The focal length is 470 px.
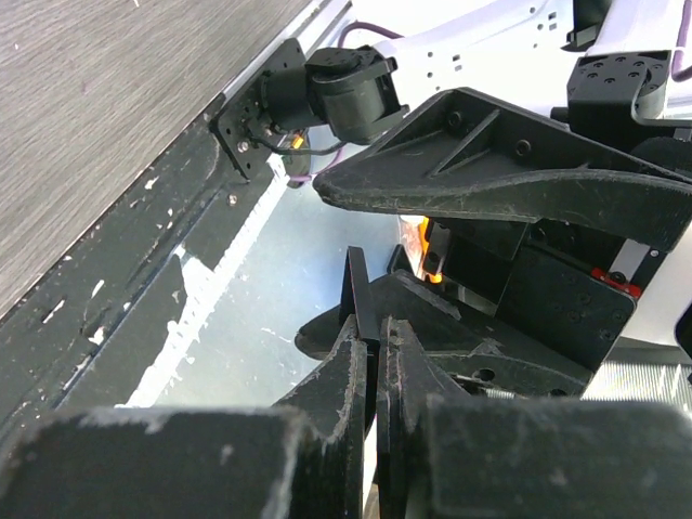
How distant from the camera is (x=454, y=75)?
45.7 centimetres

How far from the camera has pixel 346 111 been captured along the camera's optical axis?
0.455 metres

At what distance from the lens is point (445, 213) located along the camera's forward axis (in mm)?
148

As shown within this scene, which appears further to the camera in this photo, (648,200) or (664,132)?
(664,132)

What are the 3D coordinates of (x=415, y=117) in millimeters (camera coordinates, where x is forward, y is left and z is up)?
(173, -26, 53)

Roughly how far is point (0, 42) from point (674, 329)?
0.392 meters

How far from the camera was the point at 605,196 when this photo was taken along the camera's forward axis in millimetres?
145

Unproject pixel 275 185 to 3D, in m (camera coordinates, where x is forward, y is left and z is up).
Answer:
(0.537, 0.078, 0.083)

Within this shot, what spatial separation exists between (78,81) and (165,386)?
236mm

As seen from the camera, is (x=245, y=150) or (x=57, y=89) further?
(x=245, y=150)

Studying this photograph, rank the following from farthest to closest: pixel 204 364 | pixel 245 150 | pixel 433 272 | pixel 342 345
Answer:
pixel 245 150 → pixel 204 364 → pixel 433 272 → pixel 342 345

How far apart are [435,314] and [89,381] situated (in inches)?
10.26

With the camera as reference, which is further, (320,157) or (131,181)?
(320,157)

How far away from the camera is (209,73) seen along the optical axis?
0.454 meters

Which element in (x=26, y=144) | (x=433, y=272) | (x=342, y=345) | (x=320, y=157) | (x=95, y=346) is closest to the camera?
(x=342, y=345)

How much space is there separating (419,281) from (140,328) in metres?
0.250

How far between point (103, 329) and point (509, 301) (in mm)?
288

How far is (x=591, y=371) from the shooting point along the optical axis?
7.48 inches

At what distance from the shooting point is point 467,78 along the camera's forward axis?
46.2 centimetres

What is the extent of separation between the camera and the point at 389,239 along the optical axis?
0.841 meters

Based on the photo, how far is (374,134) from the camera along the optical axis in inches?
18.53

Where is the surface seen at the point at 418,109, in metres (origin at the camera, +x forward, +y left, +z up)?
(0.178, -0.028, 0.057)

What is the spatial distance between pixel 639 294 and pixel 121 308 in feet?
1.119
